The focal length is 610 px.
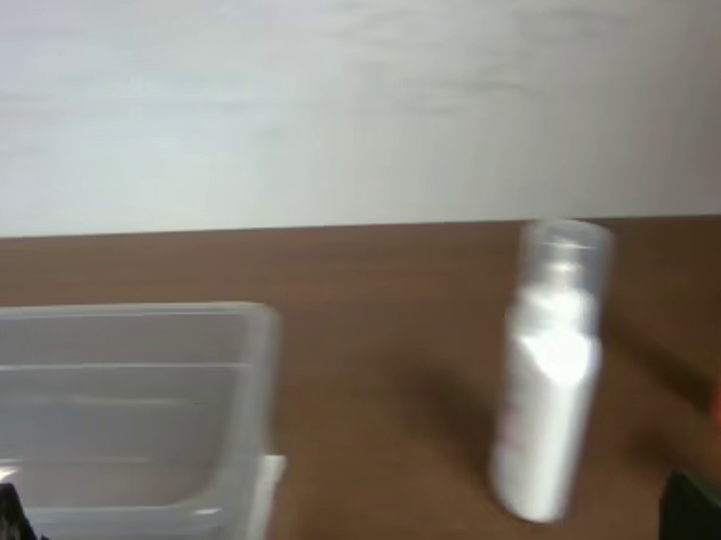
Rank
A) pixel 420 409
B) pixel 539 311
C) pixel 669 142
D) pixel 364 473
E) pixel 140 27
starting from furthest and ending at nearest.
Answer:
pixel 669 142 > pixel 140 27 > pixel 420 409 > pixel 364 473 > pixel 539 311

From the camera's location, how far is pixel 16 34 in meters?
0.540

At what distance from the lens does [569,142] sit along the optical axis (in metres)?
0.591

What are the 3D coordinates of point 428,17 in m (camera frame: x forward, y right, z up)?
(0.544, 0.058, 0.219)

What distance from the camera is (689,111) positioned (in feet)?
1.895

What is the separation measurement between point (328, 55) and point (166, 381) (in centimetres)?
36.3

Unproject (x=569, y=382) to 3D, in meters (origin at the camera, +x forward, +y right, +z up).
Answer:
(0.252, 0.084, -0.046)

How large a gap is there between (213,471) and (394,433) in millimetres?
104

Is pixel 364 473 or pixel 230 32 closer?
pixel 364 473

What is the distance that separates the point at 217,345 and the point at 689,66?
19.48 inches

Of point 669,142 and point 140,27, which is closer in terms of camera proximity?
point 140,27

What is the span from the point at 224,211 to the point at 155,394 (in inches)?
13.31

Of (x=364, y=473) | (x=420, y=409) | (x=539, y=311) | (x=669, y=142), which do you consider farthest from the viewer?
(x=669, y=142)

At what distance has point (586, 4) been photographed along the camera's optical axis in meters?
0.537

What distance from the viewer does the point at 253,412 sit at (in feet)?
0.758

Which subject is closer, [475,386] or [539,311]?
[539,311]

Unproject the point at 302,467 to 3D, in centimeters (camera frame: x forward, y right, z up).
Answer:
(32.8, -3.2, -10.8)

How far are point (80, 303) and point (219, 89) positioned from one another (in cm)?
23.4

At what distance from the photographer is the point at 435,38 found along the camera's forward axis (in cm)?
55.1

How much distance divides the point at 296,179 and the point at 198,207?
4.14 inches

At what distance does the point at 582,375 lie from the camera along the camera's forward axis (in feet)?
0.835

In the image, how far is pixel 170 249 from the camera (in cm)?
58.0

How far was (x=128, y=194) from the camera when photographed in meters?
0.609
